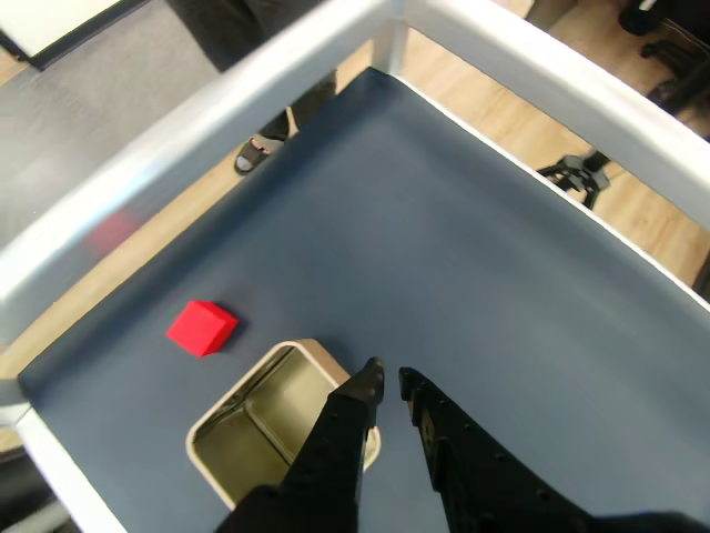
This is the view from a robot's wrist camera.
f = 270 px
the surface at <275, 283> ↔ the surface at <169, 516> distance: 18.2 cm
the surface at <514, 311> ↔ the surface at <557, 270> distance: 4.7 cm
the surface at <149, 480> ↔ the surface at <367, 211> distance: 25.3 cm
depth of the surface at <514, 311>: 20.8 cm
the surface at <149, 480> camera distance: 19.5 cm
